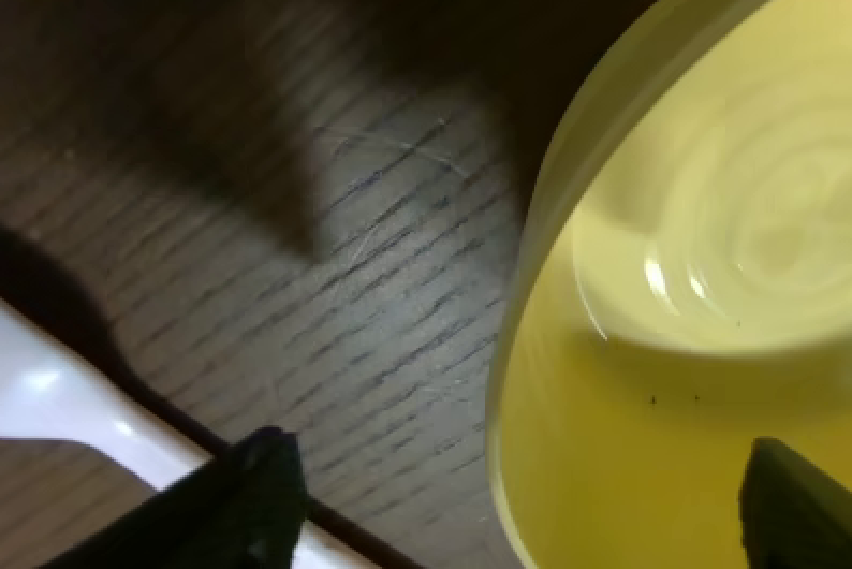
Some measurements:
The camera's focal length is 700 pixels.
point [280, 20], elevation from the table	0 in.
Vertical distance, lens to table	4 in.
